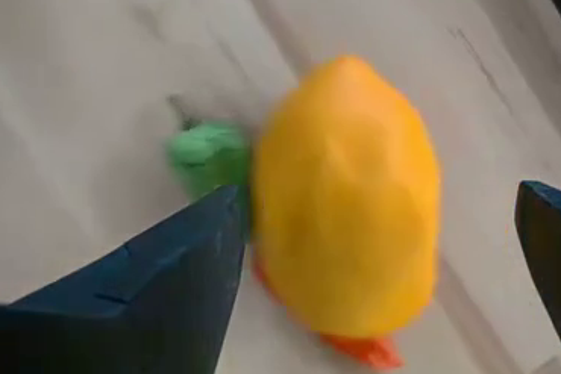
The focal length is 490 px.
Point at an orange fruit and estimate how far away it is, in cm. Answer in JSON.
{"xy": [346, 197], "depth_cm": 11.8}
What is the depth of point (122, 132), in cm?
16.1
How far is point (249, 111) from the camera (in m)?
0.167
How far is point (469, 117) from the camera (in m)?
0.177
